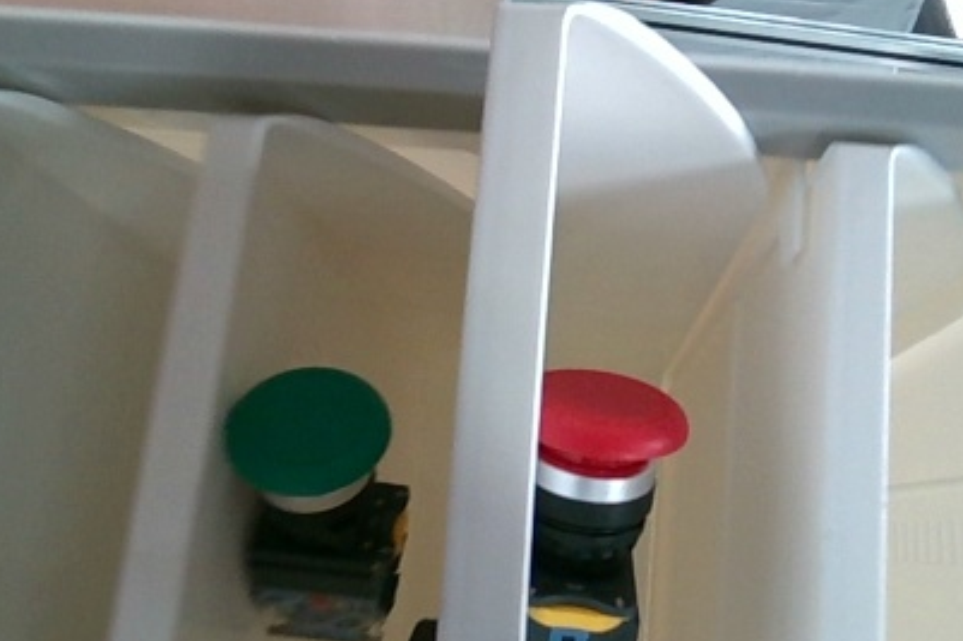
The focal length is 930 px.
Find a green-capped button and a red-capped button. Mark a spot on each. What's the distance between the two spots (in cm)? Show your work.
Green-capped button: at (308, 433), depth ≈ 21.9 cm
Red-capped button: at (606, 421), depth ≈ 18.3 cm
Offset across the image ≈ 6.7 cm
Depth offset = 21.9 - 18.3 = 3.6 cm
Total distance = √(offset across the image² + depth offset²) = √(6.7² + 3.6²) = 7.6 cm
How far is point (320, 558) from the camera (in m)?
0.234
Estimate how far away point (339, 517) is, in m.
0.229
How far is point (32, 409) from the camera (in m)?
0.246
